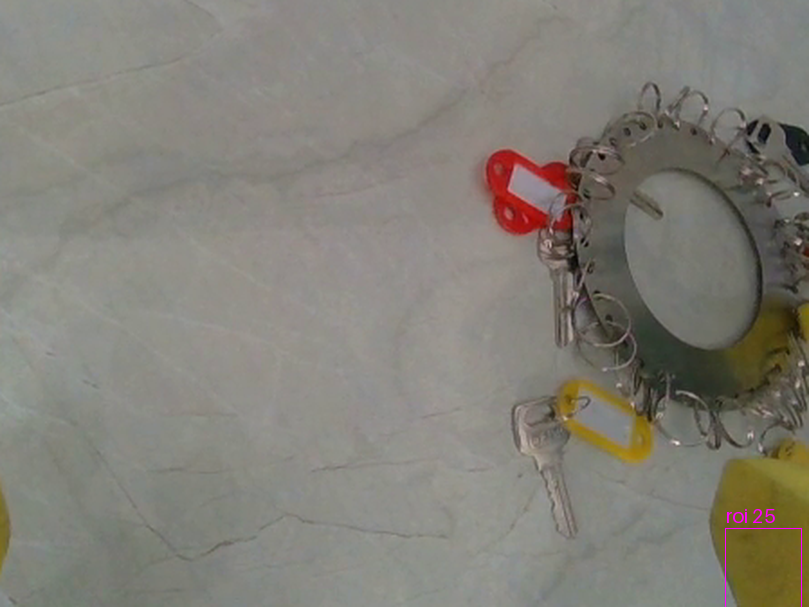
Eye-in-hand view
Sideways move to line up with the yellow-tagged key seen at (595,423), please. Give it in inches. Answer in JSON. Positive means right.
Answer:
{"right_in": 3.8}
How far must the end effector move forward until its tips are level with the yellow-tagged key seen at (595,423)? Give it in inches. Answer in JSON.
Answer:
{"result_in": 5.9}
